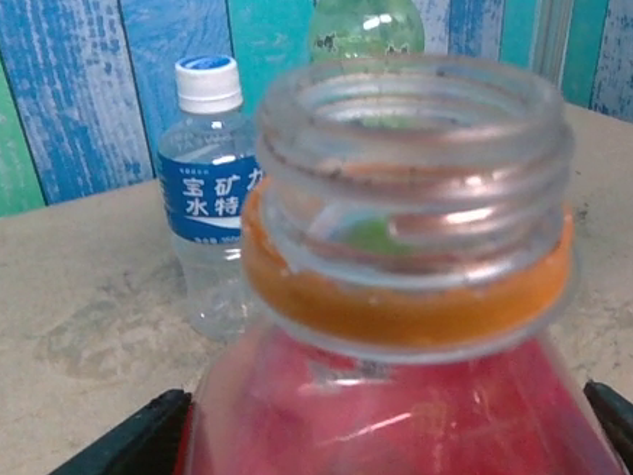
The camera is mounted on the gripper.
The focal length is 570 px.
Q: Which direction, right or left, would the cap near x=206, y=78 need to go to end up on the other side of the green bottle near x=367, y=16 as seen by the camera?
A: right
Q: To drag a cursor across this photo from the green bottle near x=367, y=16 to the cap near x=206, y=78, which way would you move the mouse, right or left?
A: left
